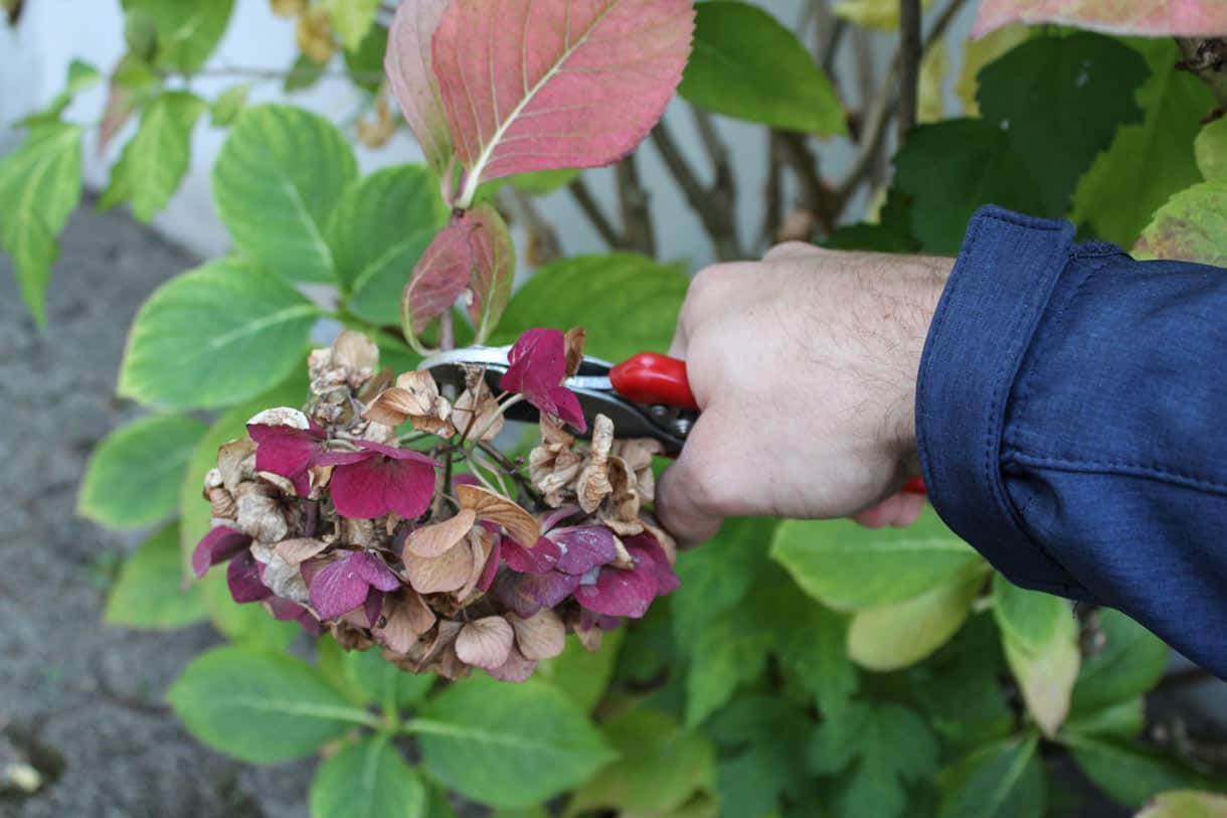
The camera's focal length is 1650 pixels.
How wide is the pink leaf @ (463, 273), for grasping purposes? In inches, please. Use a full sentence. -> To fit around the pink leaf @ (463, 273), the fingers should spread 1.2 in.
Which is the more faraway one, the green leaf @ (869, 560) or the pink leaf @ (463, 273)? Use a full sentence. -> In this photo, of the green leaf @ (869, 560) and the pink leaf @ (463, 273), the more distant one is the green leaf.
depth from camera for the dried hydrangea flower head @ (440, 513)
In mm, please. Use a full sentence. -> The z-distance from the camera to the dried hydrangea flower head @ (440, 513) is 490 mm.
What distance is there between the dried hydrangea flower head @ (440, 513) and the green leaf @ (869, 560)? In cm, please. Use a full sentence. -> distance from the dried hydrangea flower head @ (440, 513) to the green leaf @ (869, 560) is roughly 30.9 cm
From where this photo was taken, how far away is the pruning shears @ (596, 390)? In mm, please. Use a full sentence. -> From where the picture was taken, the pruning shears @ (596, 390) is about 566 mm away.
